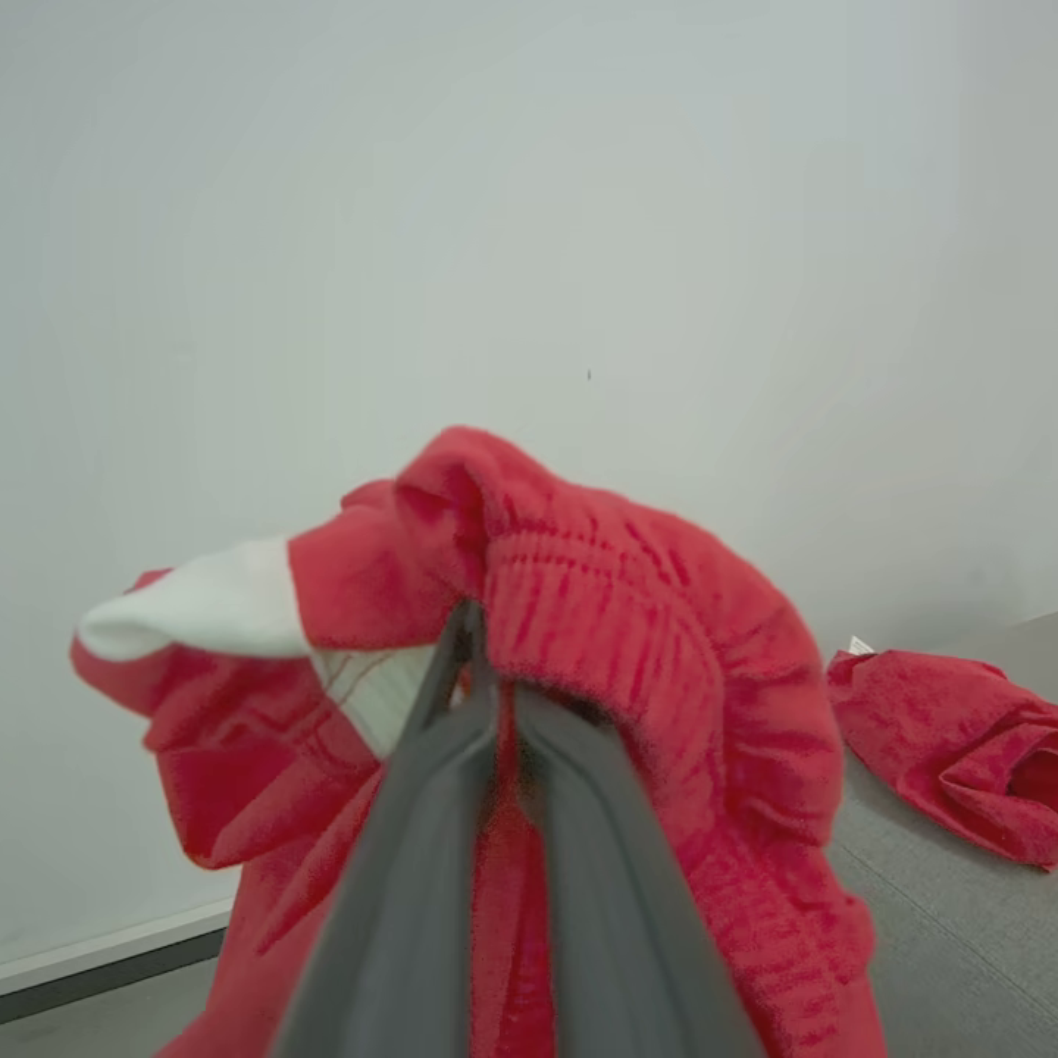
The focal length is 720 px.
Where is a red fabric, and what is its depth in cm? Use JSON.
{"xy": [999, 766], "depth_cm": 48.1}
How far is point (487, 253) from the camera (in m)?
0.59
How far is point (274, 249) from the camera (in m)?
0.51
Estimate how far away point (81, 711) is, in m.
0.57
